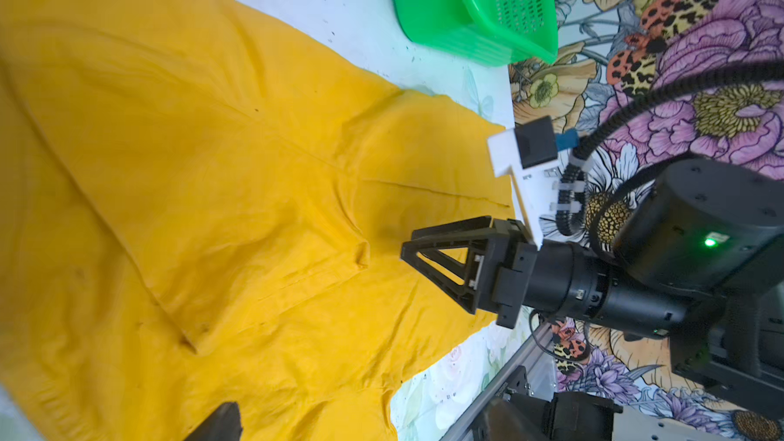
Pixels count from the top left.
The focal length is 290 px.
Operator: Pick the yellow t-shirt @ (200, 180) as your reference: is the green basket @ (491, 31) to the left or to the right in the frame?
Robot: Right
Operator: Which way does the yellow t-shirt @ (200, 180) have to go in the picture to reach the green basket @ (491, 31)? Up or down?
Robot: Up
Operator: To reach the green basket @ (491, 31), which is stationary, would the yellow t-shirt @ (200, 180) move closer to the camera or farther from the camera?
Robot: Farther
